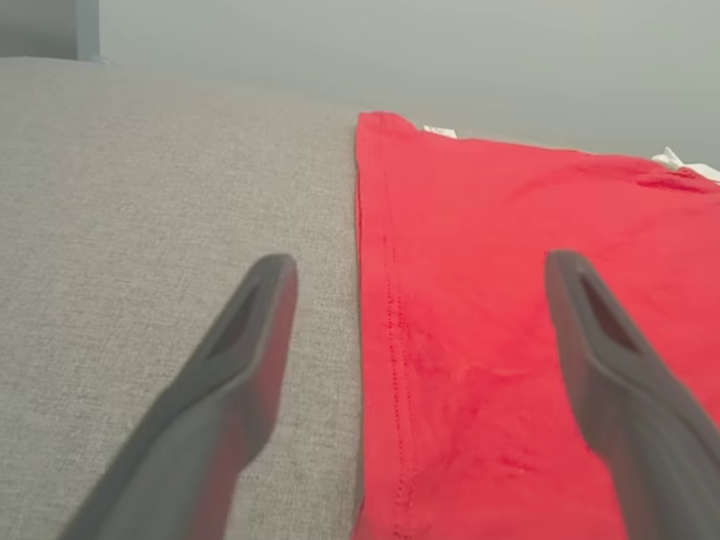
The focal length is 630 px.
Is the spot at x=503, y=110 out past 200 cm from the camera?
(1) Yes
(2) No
(2) No
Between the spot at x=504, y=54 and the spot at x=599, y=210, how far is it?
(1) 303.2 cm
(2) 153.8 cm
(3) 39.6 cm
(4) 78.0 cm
(3) 39.6 cm
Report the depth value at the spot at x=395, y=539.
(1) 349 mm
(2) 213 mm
(2) 213 mm
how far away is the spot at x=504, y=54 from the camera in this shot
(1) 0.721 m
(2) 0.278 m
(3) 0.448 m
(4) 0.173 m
(1) 0.721 m
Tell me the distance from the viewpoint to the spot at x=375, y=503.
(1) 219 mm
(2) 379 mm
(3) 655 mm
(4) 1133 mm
(1) 219 mm
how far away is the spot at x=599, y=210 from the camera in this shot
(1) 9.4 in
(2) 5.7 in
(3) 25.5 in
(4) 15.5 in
(4) 15.5 in
